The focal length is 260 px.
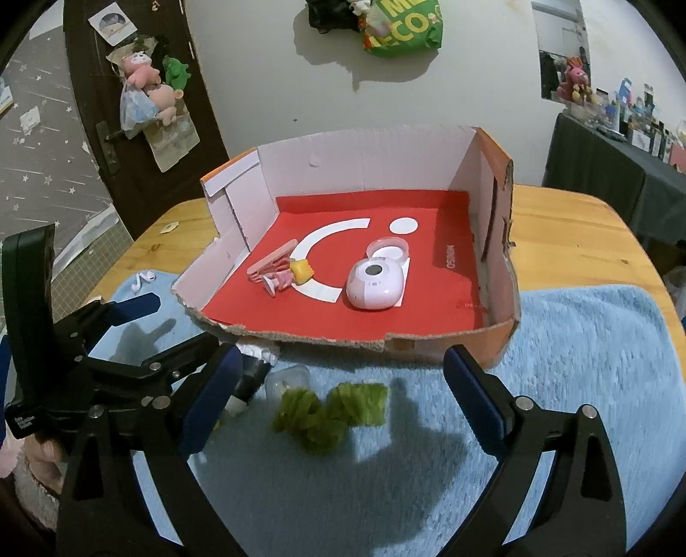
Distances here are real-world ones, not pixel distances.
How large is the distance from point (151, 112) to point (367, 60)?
3.205 feet

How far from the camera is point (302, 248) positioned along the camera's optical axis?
0.301 m

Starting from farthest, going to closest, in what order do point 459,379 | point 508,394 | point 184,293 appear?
point 184,293
point 459,379
point 508,394

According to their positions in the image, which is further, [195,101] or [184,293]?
[195,101]

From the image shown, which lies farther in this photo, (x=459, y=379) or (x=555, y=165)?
(x=555, y=165)

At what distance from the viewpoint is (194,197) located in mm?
1277

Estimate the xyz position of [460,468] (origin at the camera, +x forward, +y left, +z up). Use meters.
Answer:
(0.111, -0.069, -0.114)

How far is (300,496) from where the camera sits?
0.380ft

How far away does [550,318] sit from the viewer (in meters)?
0.165

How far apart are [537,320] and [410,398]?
0.401 ft

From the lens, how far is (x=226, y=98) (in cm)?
118.6

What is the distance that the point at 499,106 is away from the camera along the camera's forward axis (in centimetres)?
84.5

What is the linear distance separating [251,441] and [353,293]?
0.136m

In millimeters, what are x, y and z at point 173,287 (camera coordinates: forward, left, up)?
(216, 159, -14)

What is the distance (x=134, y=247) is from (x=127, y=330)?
32.2 centimetres

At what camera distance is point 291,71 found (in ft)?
3.321

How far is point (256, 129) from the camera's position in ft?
4.276
